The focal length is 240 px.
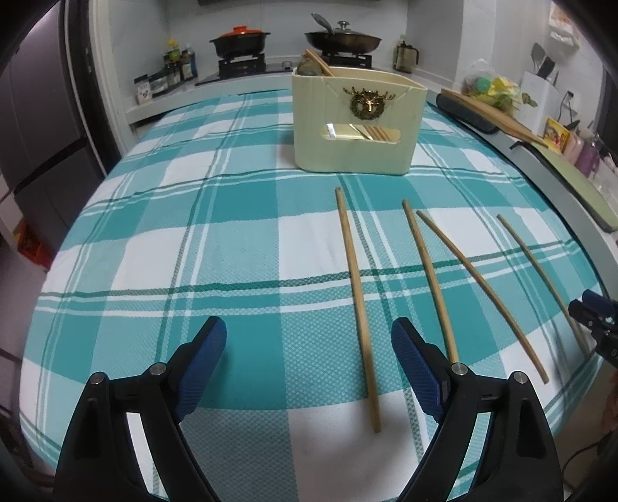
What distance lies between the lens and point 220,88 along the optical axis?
562mm

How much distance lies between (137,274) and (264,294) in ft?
0.44

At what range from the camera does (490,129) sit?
37.2 cm

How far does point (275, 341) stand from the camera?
0.507 ft

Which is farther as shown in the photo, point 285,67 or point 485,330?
point 285,67

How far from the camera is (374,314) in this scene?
0.17 m

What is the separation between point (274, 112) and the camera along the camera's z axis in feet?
1.49

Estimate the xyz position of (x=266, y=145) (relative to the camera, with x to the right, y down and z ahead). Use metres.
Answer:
(-0.064, -0.174, 0.343)

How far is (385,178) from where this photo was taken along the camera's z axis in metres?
0.28

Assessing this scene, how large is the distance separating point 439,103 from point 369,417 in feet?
2.54

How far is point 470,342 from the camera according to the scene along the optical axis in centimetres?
14.5

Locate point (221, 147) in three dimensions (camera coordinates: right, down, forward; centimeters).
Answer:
(-14.1, -17.9, 34.7)

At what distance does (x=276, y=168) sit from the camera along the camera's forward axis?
295mm

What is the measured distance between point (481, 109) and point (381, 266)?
56.7 cm

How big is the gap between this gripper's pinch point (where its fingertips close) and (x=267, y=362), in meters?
0.05

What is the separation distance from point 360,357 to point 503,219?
0.888ft

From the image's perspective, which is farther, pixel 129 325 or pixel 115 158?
pixel 115 158

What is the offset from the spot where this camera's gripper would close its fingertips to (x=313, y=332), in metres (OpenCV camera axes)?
(0.004, 0.018, 0.028)

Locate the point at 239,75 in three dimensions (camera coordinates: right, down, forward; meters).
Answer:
(-0.236, -0.629, 0.632)

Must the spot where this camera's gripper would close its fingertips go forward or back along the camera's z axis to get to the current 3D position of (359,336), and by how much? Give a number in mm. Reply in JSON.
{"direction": "forward", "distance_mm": 25}

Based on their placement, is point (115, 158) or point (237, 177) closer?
point (237, 177)

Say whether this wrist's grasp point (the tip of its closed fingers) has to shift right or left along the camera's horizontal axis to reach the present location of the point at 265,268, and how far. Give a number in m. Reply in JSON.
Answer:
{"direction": "left", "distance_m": 0.034}

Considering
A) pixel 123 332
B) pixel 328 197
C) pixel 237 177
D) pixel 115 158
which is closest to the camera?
pixel 123 332

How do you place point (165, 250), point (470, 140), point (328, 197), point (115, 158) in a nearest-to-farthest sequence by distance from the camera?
point (165, 250) < point (328, 197) < point (470, 140) < point (115, 158)

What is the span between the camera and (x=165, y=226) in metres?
0.23

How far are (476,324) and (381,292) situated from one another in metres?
0.09

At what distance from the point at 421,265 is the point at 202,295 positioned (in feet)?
0.62
